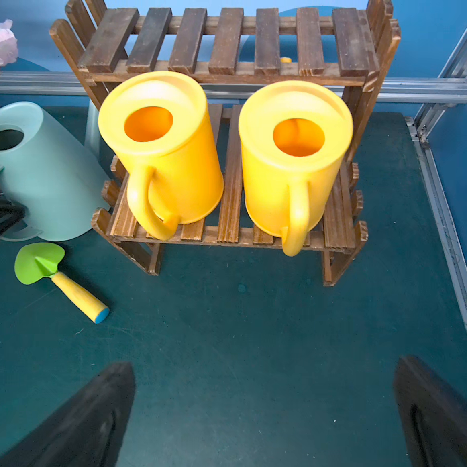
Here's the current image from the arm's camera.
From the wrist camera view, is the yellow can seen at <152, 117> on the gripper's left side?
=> yes
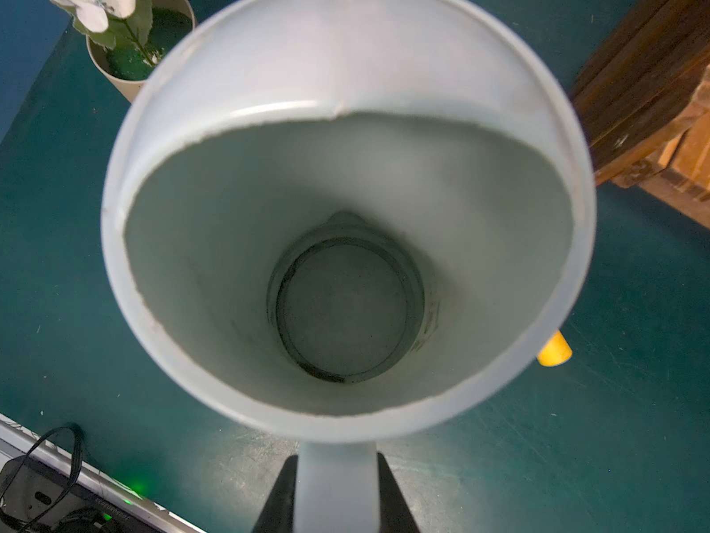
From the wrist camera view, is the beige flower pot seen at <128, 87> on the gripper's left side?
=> yes
